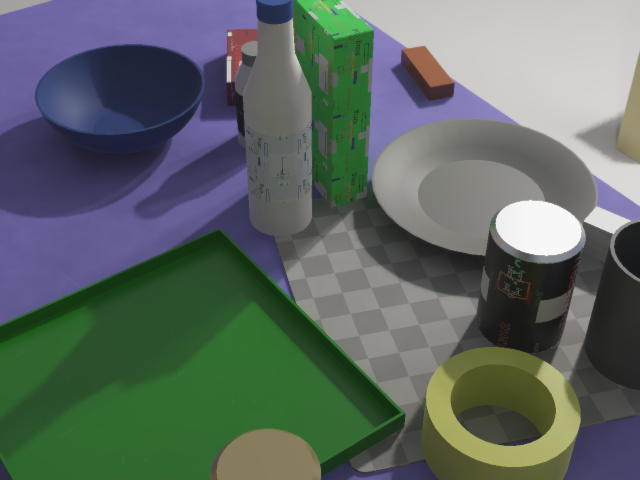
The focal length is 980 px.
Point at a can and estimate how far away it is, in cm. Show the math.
Location: (529, 275)
Endpoints: (484, 266), (574, 286)
Apparent size = sqrt((574 - 484)**2 + (286 - 266)**2) = 92 px
Physical size ~ 7.1 cm
Depth = focal length * physical size / apparent size = 980 * 7.1 / 92 = 75.6 cm
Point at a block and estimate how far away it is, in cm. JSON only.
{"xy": [427, 73], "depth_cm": 111.5}
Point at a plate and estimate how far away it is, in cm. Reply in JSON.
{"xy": [475, 179], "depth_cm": 98.6}
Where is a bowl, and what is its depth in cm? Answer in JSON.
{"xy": [121, 97], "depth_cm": 109.2}
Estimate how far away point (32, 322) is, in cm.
83.1
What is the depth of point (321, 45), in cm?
86.4
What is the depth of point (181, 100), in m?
1.07
